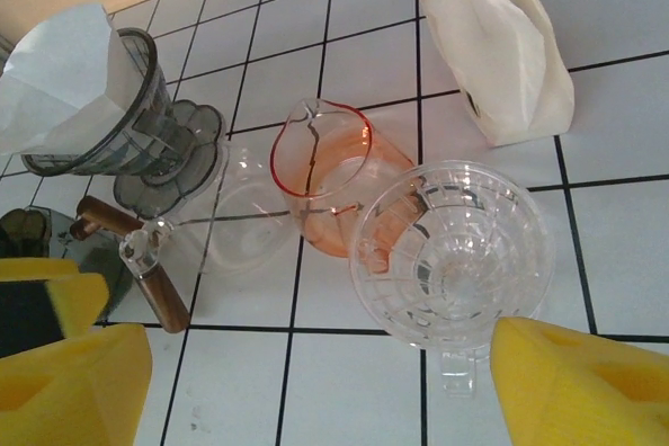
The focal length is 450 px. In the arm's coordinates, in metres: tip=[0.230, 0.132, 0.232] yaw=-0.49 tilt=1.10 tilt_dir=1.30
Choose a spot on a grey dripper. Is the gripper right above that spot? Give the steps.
Grey dripper: pixel (139, 136)
Where the gripper would land: (472, 426)
Offset right in the image: about -0.127 m
Offset up in the image: about 0.136 m
Image right, in the arm's axes = (cos(yaw), sin(yaw)) = (cos(-0.49), sin(-0.49)) = (0.882, -0.471)
Image up, in the arm's axes = (-sin(yaw), cos(yaw)) = (0.471, 0.882)
Move = offset right * image right + offset up * image up = -0.127 * (0.882, -0.471) + 0.136 * (0.471, 0.882) = (-0.048, 0.180) m
Goal = tip + move = (0.230, 0.132) + (-0.048, 0.180) = (0.182, 0.312) m
Length of the move = sqrt((-0.048)^2 + 0.180^2) = 0.186 m
Lined up (within 0.02 m)? 0.186 >= 0.02, so no
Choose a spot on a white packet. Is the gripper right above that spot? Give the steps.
White packet: pixel (496, 52)
Where the gripper would land: (472, 426)
Offset right in the image: about 0.070 m
Offset up in the image: about 0.206 m
Image right, in the arm's axes = (cos(yaw), sin(yaw)) = (cos(-0.49), sin(-0.49)) = (0.882, -0.471)
Image up, in the arm's axes = (-sin(yaw), cos(yaw)) = (0.471, 0.882)
Move = offset right * image right + offset up * image up = 0.070 * (0.882, -0.471) + 0.206 * (0.471, 0.882) = (0.159, 0.149) m
Goal = tip + move = (0.230, 0.132) + (0.159, 0.149) = (0.389, 0.281) m
Length of the move = sqrt(0.159^2 + 0.149^2) = 0.218 m
Lined up (within 0.02 m)? 0.218 >= 0.02, so no
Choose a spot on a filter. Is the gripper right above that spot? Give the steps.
Filter: pixel (55, 86)
Where the gripper would land: (472, 426)
Offset right in the image: about -0.170 m
Offset up in the image: about 0.168 m
Image right, in the arm's axes = (cos(yaw), sin(yaw)) = (cos(-0.49), sin(-0.49)) = (0.882, -0.471)
Image up, in the arm's axes = (-sin(yaw), cos(yaw)) = (0.471, 0.882)
Move = offset right * image right + offset up * image up = -0.170 * (0.882, -0.471) + 0.168 * (0.471, 0.882) = (-0.071, 0.228) m
Goal = tip + move = (0.230, 0.132) + (-0.071, 0.228) = (0.159, 0.360) m
Length of the move = sqrt((-0.071)^2 + 0.228^2) = 0.239 m
Lined up (within 0.02 m)? 0.239 >= 0.02, so no
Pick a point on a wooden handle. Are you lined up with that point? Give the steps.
Wooden handle: pixel (162, 300)
Where the gripper would land: (472, 426)
Offset right in the image: about -0.192 m
Offset up in the image: about 0.087 m
Image right, in the arm's axes = (cos(yaw), sin(yaw)) = (cos(-0.49), sin(-0.49)) = (0.882, -0.471)
Image up, in the arm's axes = (-sin(yaw), cos(yaw)) = (0.471, 0.882)
Move = offset right * image right + offset up * image up = -0.192 * (0.882, -0.471) + 0.087 * (0.471, 0.882) = (-0.128, 0.167) m
Goal = tip + move = (0.230, 0.132) + (-0.128, 0.167) = (0.102, 0.299) m
Length of the move = sqrt((-0.128)^2 + 0.167^2) = 0.210 m
Lined up (within 0.02 m)? 0.210 >= 0.02, so no
